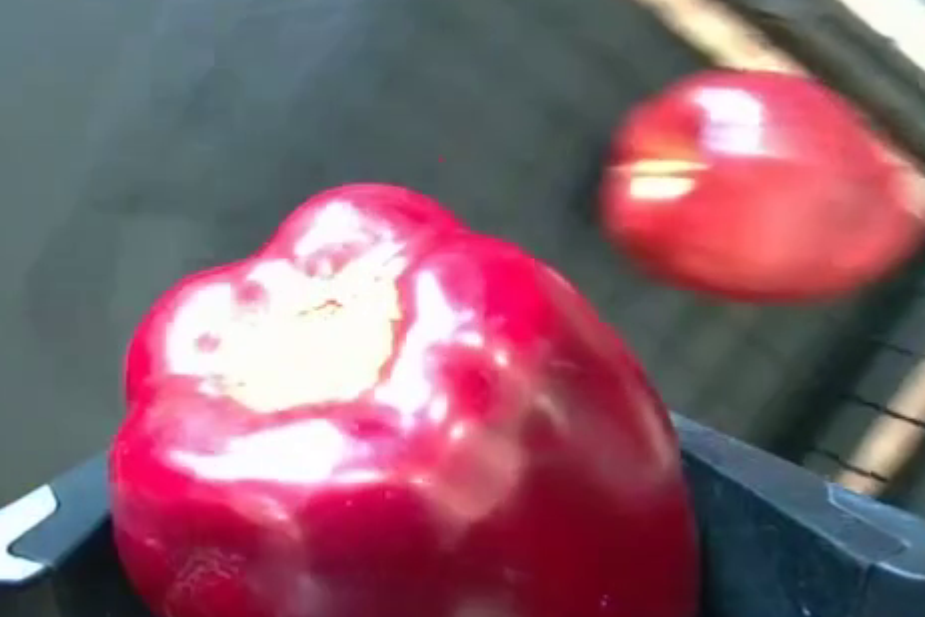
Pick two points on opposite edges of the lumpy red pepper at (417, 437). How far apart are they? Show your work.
Actual size: about 6.3 cm
Edges: (117, 437), (675, 437)
Size in the image = 675 - 117 = 558 px
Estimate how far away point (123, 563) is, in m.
0.070
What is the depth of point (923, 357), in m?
0.268
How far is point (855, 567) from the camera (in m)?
0.060
